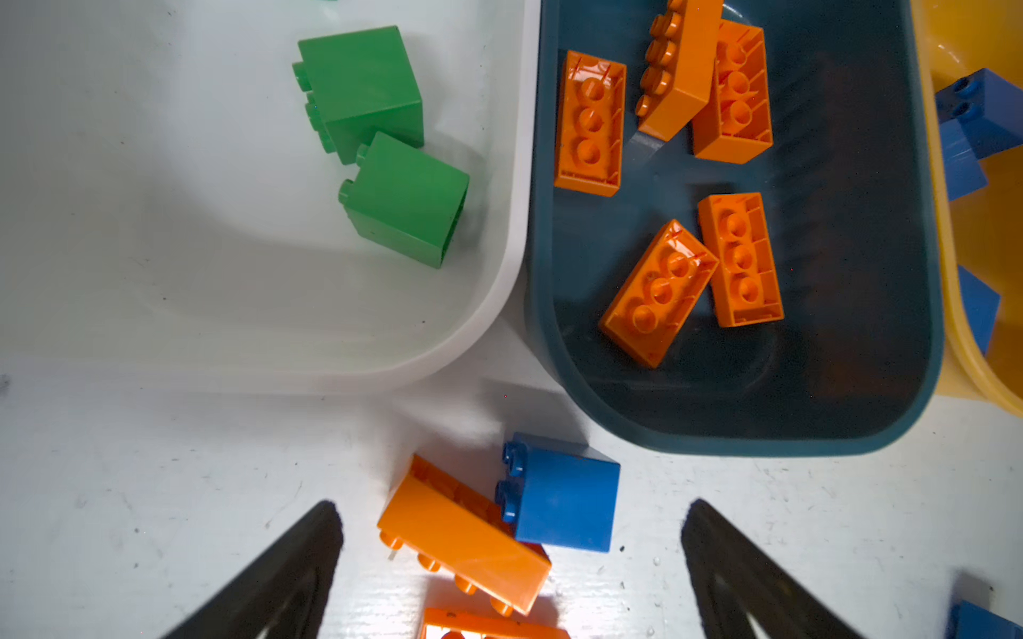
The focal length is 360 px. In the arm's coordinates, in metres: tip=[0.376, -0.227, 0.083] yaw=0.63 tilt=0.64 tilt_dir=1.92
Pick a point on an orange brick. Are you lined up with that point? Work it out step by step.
Orange brick: at (438, 517)
Spot straight below the gripper: (473, 455)
Offset right in the image ≈ -0.017 m
Offset up in the image ≈ -0.013 m
Image right, in the arm's axes = (cos(yaw), sin(yaw)) = (cos(0.63), sin(0.63)) = (0.808, 0.589)
Image up, in the arm's axes = (-sin(yaw), cos(yaw)) = (-0.589, 0.808)
Move = offset right · image right + offset up · image up = -0.017 · (0.808, 0.589) + (-0.013) · (-0.589, 0.808) = (-0.006, -0.021) m
Target = tip + move = (0.376, -0.227) + (-0.006, -0.021) = (0.370, -0.248) m
Length of the move = √((-0.006)² + (-0.021)²) = 0.022 m
Lined up (within 0.02 m)? 0.022 ≥ 0.02, so no
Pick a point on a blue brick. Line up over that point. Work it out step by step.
Blue brick: at (555, 493)
Spot straight below the gripper: (473, 455)
Offset right in the image ≈ 0.028 m
Offset up in the image ≈ -0.008 m
Image right, in the arm's axes = (cos(yaw), sin(yaw)) = (cos(0.63), sin(0.63)) = (0.808, 0.589)
Image up, in the arm's axes = (-sin(yaw), cos(yaw)) = (-0.589, 0.808)
Move = offset right · image right + offset up · image up = 0.028 · (0.808, 0.589) + (-0.008) · (-0.589, 0.808) = (0.027, 0.010) m
Target = tip + move = (0.376, -0.227) + (0.027, 0.010) = (0.403, -0.217) m
Length of the move = √(0.027² + 0.010²) = 0.029 m
Lined up before moving (within 0.02 m)? 0.029 ≥ 0.02, so no
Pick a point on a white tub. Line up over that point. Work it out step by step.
White tub: at (189, 267)
Spot straight below the gripper: (473, 455)
Offset right in the image ≈ -0.119 m
Offset up in the image ≈ 0.076 m
Image right, in the arm's axes = (cos(yaw), sin(yaw)) = (cos(0.63), sin(0.63)) = (0.808, 0.589)
Image up, in the arm's axes = (-sin(yaw), cos(yaw)) = (-0.589, 0.808)
Move = offset right · image right + offset up · image up = -0.119 · (0.808, 0.589) + 0.076 · (-0.589, 0.808) = (-0.141, -0.009) m
Target = tip + move = (0.376, -0.227) + (-0.141, -0.009) = (0.235, -0.236) m
Length of the move = √((-0.141)² + (-0.009)²) = 0.141 m
Lined up before moving (within 0.02 m)? 0.141 ≥ 0.02, so no
